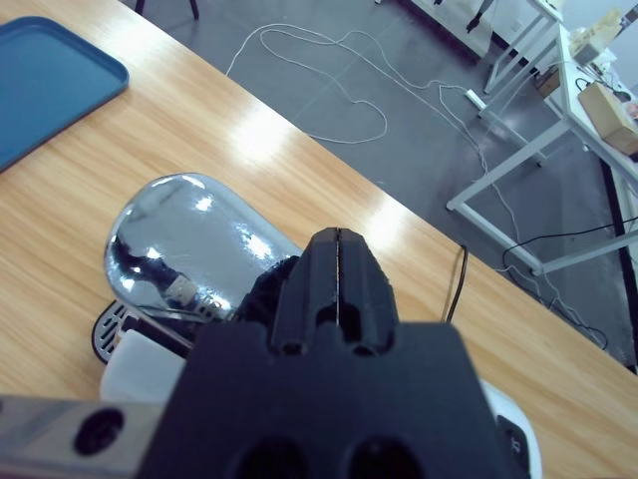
quick q: the spot at 525,426 farther from cam than the spot at 408,49? Reply YES or NO.

NO

Looking at this photo, what's the depth of the spot at 465,260? Give it in centimetres.

49.7

How far does the spot at 46,271 lie from the point of view of this shot? Give it in centimetres.

27.3

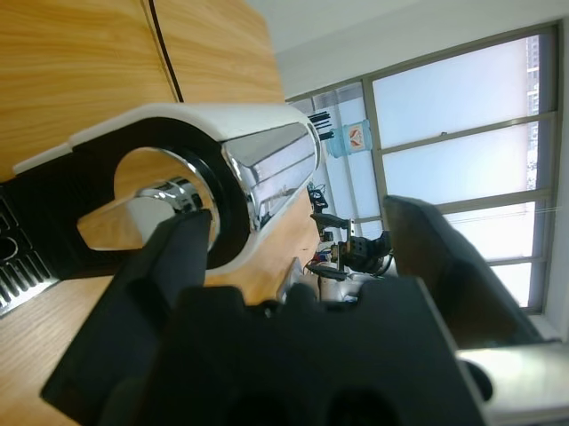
quick q: the spot at 296,61 farther from cam than the spot at 33,125? Reply YES or NO.

YES

Looking at this photo, what's the depth of the spot at 543,65? Give it in centimetres.

187.4

How far does the spot at 459,117 lie from the point of view of this shot? Give it in centimetres.

215.4

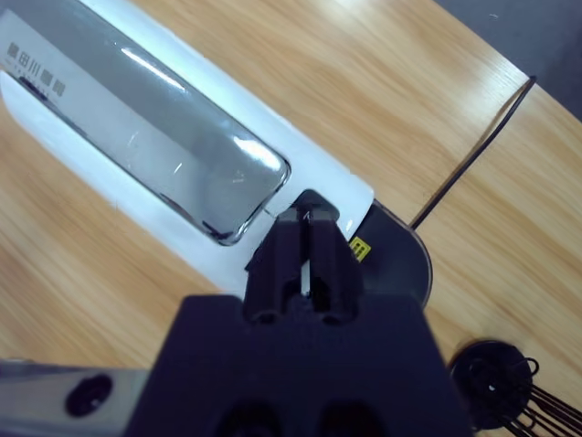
Looking at this photo, what's the depth of the spot at 30,152? Give it in centimetres.

35.3

How far does the spot at 102,40 lie from the point of view of this shot? Give it in centimetres.

13.0

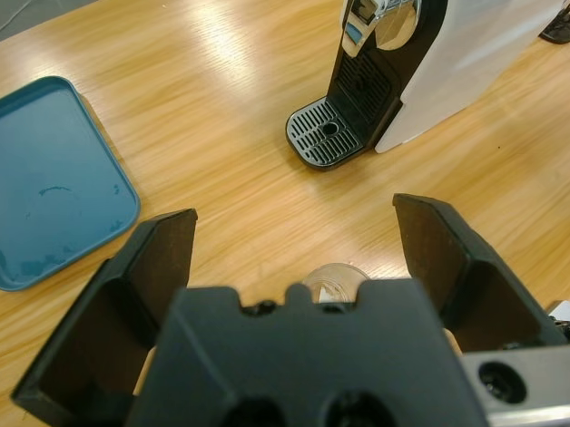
Looking at this photo, what's the depth of the spot at 492,86? Give it in centimetres.

40.5

How far does the spot at 302,20 lie from the point of view of this shot? Give it in centimetres.

42.0

